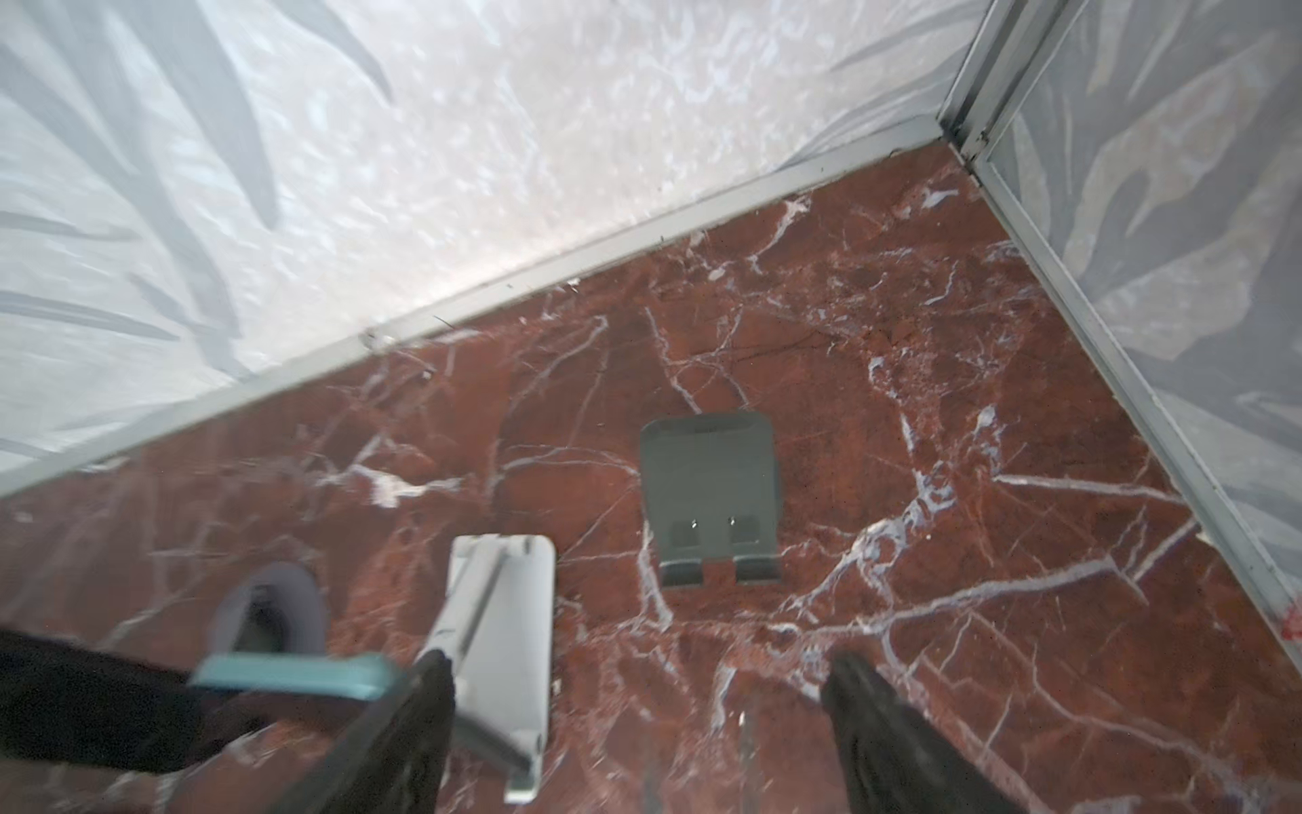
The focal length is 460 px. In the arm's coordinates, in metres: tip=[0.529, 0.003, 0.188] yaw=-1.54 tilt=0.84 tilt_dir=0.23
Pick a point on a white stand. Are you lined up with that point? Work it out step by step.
White stand: pixel (490, 586)
Going straight down, the gripper lands at: (696, 620)
Gap right in the picture ≈ -0.105 m
Gap up in the picture ≈ 0.017 m
Picture right, in the arm's axes = (cos(yaw), sin(yaw)) = (cos(-1.54), sin(-1.54)) = (0.031, -1.000)
Picture up, in the arm's axes = (-sin(yaw), cos(yaw)) = (1.000, 0.031)
Move = gap right · picture right + gap up · picture up = -0.105 · (0.031, -1.000) + 0.017 · (1.000, 0.031) = (0.014, 0.106) m
Goal = tip + move = (0.529, 0.003) + (0.014, 0.106) = (0.543, 0.109) m
Distance to move = √(0.014² + 0.106²) = 0.107 m
Lined up (within 0.02 m)? 0.107 ≥ 0.02, so no
